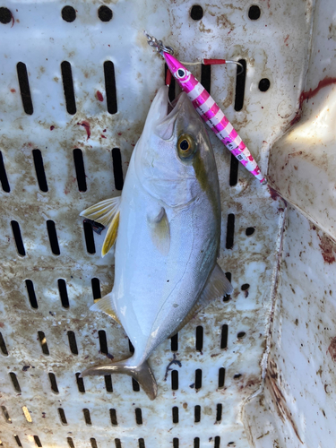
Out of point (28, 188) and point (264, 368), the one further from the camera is point (264, 368).
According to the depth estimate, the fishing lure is 40.4 centimeters from the camera.
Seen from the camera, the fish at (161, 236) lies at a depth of 40.5 centimeters.
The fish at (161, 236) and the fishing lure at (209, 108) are 13.4 centimeters apart.
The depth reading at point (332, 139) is 36.5 centimeters.
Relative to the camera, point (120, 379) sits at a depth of 55.3 centimeters.
